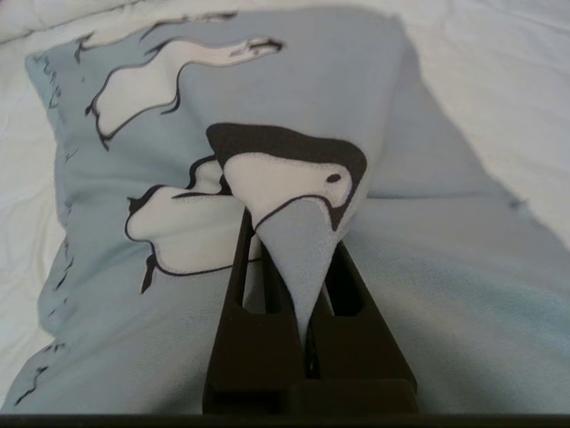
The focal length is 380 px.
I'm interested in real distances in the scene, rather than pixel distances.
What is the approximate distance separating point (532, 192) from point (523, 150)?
0.265ft

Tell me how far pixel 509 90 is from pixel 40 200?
0.850m

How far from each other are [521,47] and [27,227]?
0.951 metres

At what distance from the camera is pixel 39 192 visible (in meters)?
0.663

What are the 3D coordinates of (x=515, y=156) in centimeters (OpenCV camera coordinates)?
(35.7, -9.0, 61.8)

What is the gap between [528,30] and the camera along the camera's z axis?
29.91 inches

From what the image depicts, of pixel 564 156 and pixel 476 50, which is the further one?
pixel 476 50

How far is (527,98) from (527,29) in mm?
188

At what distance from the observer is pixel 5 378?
0.494m

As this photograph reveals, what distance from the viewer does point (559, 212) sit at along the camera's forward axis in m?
0.565

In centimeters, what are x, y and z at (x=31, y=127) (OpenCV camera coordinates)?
(-52.6, -17.9, 75.2)

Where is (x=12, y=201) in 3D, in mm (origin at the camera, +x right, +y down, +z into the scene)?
(-495, -22, 656)

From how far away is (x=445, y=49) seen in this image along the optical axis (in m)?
0.757

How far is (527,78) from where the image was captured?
697 mm

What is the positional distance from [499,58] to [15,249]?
3.020ft

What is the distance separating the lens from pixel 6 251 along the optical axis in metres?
0.602

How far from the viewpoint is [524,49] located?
0.735 m

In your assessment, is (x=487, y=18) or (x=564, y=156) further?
(x=487, y=18)

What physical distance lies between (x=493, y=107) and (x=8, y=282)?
0.851m

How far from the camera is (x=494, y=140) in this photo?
0.638m
